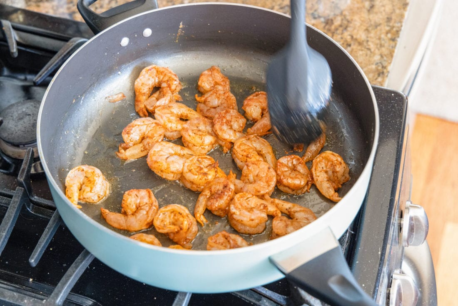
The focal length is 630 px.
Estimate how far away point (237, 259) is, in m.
0.495
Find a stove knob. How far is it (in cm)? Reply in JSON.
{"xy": [414, 224], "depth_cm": 60.8}
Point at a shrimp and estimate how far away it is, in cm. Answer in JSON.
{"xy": [133, 211], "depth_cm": 59.5}
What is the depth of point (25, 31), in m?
0.747
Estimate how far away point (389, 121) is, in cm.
65.2
